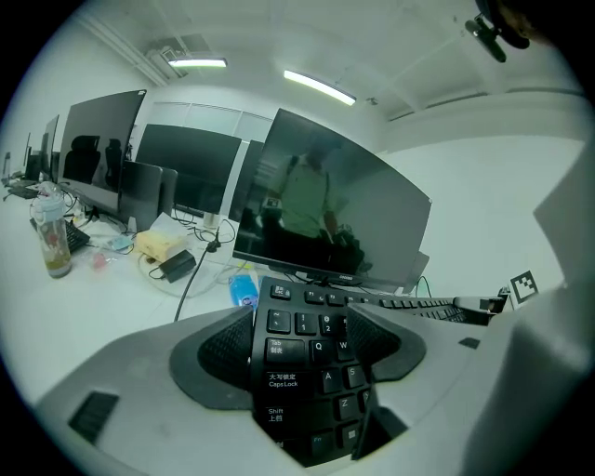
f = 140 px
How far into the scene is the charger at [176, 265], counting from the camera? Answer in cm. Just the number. 26.9
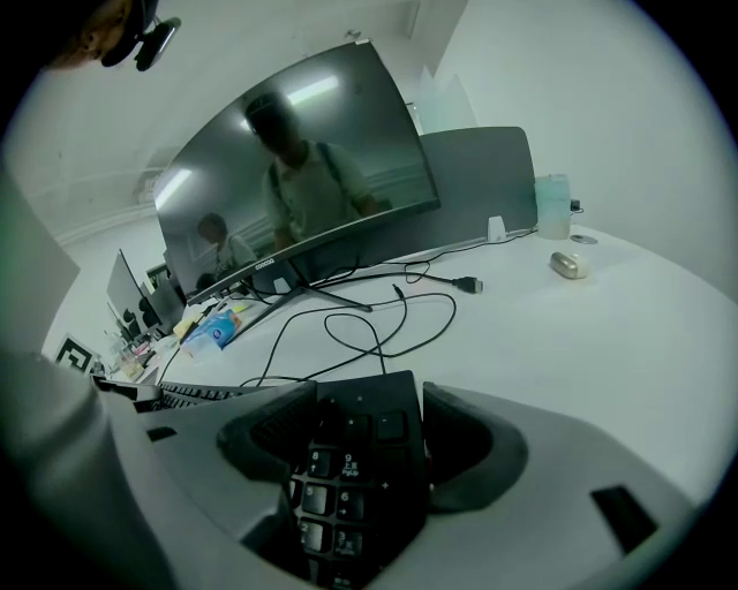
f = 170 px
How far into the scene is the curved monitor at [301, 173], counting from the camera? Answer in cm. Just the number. 22.4
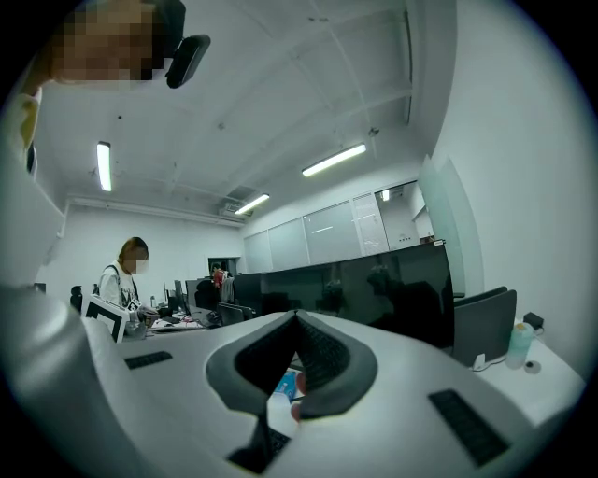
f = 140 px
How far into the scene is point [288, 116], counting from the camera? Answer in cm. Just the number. 194.0
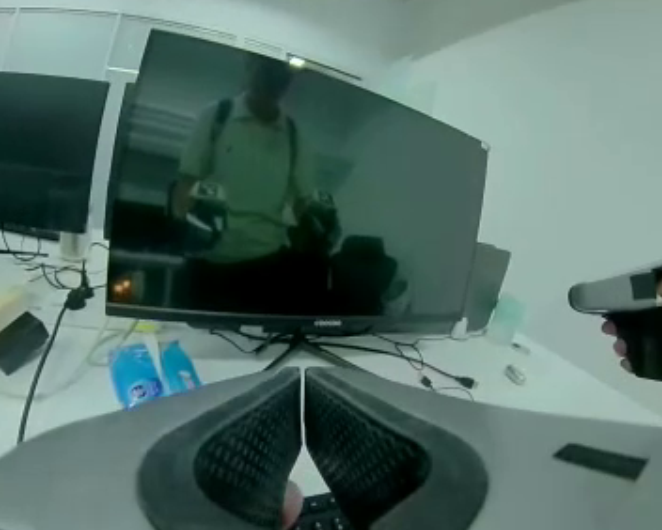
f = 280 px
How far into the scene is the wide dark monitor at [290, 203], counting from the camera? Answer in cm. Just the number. 35.9
